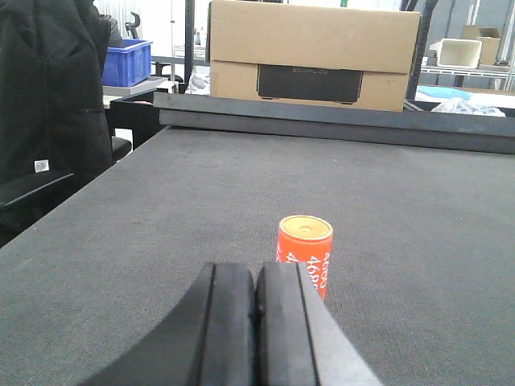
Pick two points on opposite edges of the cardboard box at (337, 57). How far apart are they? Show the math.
Actual span ≈ 47.8 cm
Opposite edges: (209, 49), (411, 62)
Apparent span = √((411 - 209)² + (62 - 49)²) = 202 px
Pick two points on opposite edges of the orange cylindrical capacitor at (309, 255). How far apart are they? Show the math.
Actual span ≈ 4.3 cm
Opposite edges: (277, 252), (328, 258)
Apparent span = √((328 - 277)² + (258 - 252)²) = 51 px
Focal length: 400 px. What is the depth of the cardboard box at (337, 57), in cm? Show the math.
Distance = focal length × actual span / apparent span = 400 × 47.8 / 202 = 94.7 cm
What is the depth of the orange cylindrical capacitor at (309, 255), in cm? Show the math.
Distance = focal length × actual span / apparent span = 400 × 4.3 / 51 = 33.7 cm
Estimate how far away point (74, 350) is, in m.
0.301
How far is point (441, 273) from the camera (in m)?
0.438
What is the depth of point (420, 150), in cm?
91.9
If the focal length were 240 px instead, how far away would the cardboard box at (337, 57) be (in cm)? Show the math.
Distance = focal length × actual span / apparent span = 240 × 47.8 / 202 = 56.8 cm
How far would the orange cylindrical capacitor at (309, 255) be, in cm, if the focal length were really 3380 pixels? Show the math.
Distance = focal length × actual span / apparent span = 3380 × 4.3 / 51 = 285.0 cm
